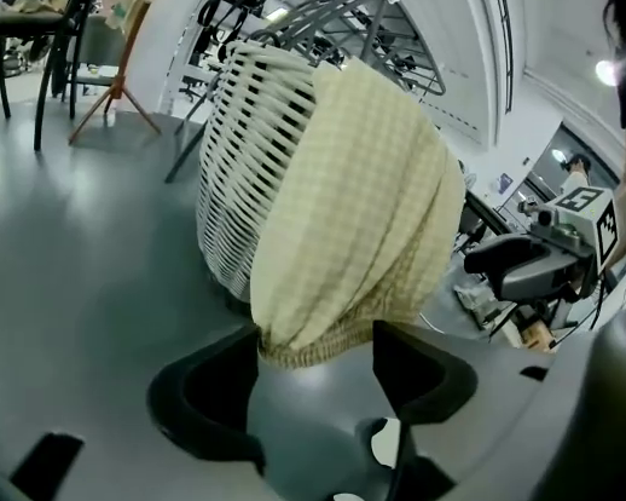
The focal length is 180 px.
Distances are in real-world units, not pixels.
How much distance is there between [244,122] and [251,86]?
2.8 centimetres

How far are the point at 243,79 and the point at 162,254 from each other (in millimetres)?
394

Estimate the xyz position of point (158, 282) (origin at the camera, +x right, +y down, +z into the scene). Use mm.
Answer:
(-307, 70, 301)

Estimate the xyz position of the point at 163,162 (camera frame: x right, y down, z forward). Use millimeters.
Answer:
(-540, -305, 503)

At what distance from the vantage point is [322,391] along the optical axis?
1.085 feet

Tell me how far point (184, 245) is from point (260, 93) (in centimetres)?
40.5

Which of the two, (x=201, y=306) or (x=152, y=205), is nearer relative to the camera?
(x=201, y=306)

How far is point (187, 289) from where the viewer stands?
1.084 ft

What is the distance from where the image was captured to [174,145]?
1.968 feet

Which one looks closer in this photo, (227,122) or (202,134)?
(227,122)

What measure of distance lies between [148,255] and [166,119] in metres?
0.94

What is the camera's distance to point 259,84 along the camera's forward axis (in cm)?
9.5

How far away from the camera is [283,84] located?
9.1 centimetres

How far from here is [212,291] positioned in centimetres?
36.1

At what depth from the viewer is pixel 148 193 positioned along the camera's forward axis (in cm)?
39.8

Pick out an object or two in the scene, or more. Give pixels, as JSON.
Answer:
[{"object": "basket", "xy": [248, 165]}, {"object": "garment", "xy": [351, 201]}]

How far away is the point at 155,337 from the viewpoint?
24.2 centimetres

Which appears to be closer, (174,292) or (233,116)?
(233,116)
